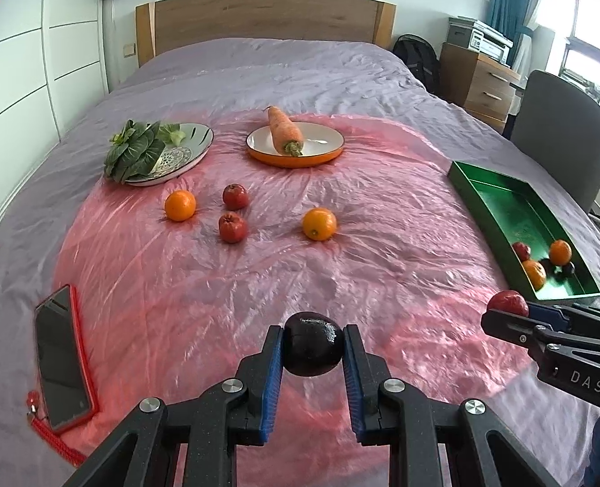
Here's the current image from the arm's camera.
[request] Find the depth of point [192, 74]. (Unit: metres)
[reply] Roughly 0.899 metres
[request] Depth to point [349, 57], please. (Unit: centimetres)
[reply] Roughly 110.0 centimetres
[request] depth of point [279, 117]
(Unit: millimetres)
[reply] Roughly 465 millimetres
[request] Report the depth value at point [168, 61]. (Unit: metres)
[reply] Roughly 0.986 metres
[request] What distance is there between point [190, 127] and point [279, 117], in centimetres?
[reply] Roughly 18.1 centimetres
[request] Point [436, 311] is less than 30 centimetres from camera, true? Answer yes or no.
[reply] Yes
